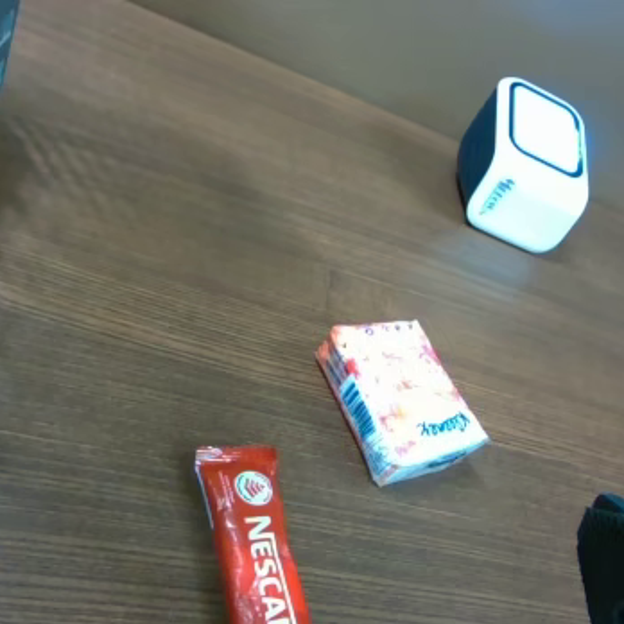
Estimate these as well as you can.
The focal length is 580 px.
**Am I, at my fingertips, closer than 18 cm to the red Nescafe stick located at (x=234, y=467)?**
Yes.

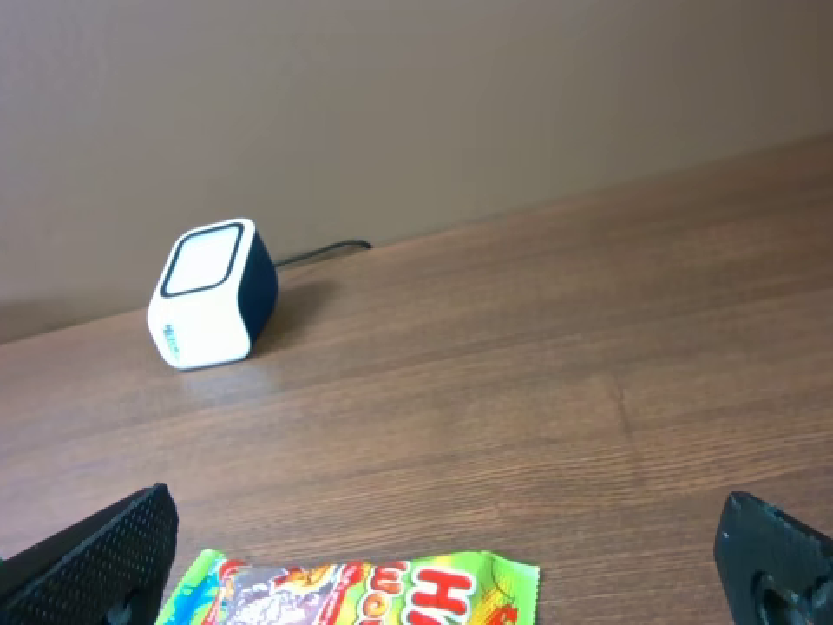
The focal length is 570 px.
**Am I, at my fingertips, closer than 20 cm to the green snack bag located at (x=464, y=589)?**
Yes.

